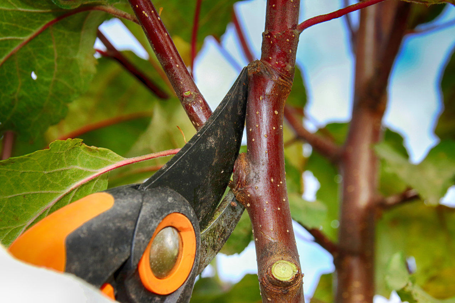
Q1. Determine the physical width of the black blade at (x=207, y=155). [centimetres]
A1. Around 2.4 cm across.

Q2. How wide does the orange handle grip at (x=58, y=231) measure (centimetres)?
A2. I'd estimate 1.9 cm.

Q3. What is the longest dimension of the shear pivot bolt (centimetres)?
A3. It's about 2.1 cm long.

